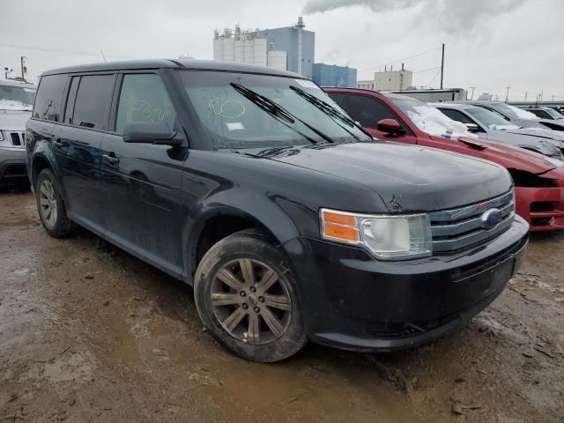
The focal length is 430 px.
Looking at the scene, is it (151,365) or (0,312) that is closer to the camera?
(151,365)

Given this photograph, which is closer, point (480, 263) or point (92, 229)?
point (480, 263)

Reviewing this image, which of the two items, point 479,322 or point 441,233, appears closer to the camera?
point 441,233

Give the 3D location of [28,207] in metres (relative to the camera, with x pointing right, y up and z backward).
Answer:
(-3.72, 0.06, -6.36)

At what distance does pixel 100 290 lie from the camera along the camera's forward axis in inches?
138

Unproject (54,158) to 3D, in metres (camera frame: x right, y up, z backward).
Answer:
(-2.24, 0.53, -4.27)

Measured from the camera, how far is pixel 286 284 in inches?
88.6

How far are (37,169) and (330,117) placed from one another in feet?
11.2

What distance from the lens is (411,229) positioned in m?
2.06

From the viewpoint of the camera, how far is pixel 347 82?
4872cm

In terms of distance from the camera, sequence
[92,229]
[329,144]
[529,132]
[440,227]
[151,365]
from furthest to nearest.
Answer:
[529,132] → [92,229] → [329,144] → [151,365] → [440,227]

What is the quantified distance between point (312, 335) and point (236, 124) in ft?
4.78

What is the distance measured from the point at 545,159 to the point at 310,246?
14.4 ft

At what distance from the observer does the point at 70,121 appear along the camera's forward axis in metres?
4.10

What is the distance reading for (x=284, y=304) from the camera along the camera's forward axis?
7.56ft

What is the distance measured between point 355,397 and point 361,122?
4.44 metres

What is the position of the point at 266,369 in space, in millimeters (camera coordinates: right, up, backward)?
(-88, -900, -2467)

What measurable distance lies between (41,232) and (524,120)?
35.1 feet

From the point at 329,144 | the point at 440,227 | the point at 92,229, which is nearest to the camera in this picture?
the point at 440,227

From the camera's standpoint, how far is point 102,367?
2.48m

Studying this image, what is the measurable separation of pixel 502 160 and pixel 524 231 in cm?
259

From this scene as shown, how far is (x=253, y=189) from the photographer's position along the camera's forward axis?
7.70ft

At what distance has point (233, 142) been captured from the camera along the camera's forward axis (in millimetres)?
2775
